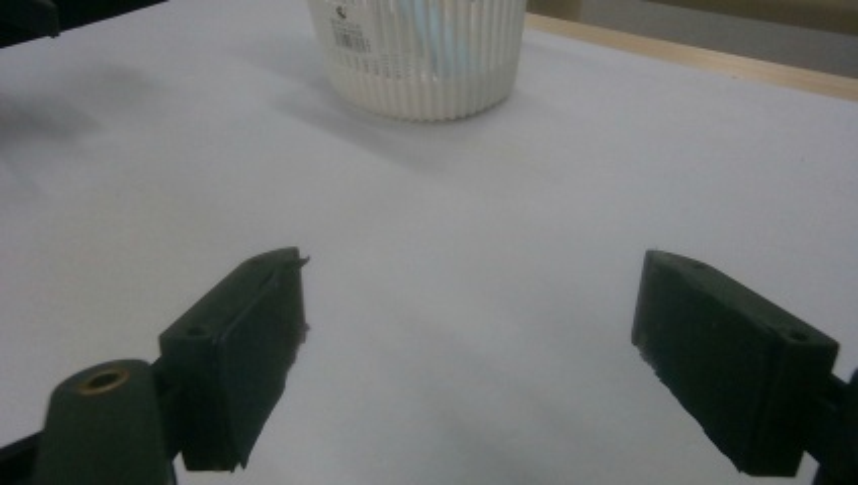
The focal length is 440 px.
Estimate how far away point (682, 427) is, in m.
0.15
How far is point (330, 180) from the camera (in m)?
0.26
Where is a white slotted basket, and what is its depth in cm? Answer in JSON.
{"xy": [421, 55], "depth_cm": 26.5}
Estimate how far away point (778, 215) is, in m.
0.22
